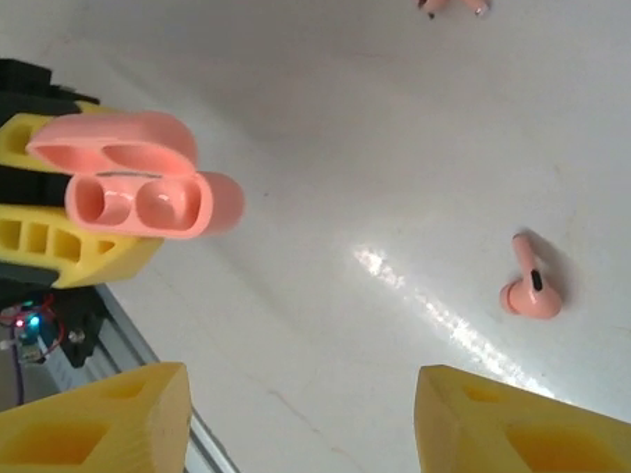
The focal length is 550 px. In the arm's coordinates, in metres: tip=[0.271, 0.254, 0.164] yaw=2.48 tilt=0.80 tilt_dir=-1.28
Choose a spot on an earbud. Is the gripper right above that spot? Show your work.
Earbud: at (528, 297)
Going straight down, the gripper lands at: (547, 276)
Gap right in the image ≈ -0.005 m
Gap up in the image ≈ -0.008 m
Image right, in the arm's axes = (cos(yaw), sin(yaw)) = (cos(2.48), sin(2.48)) = (-0.789, 0.614)
Image up, in the arm's axes = (-sin(yaw), cos(yaw)) = (-0.614, -0.789)
Move = gap right × image right + gap up × image up = -0.005 × (-0.789, 0.614) + (-0.008) × (-0.614, -0.789) = (0.009, 0.003) m
Target = tip + move = (0.271, 0.254) + (0.009, 0.003) = (0.280, 0.257) m
Length of the move = √(0.009² + 0.003²) = 0.009 m
Lined up (within 0.02 m)? 0.009 < 0.02, so yes
